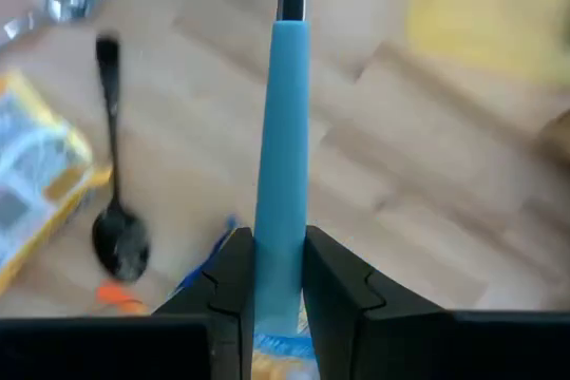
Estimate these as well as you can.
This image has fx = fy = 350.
**Grasp planning: width of the light blue handle located at [284, 165]?**
about 14 millimeters

**Please, the length of the light blue handle located at [284, 165]?**
about 90 millimeters

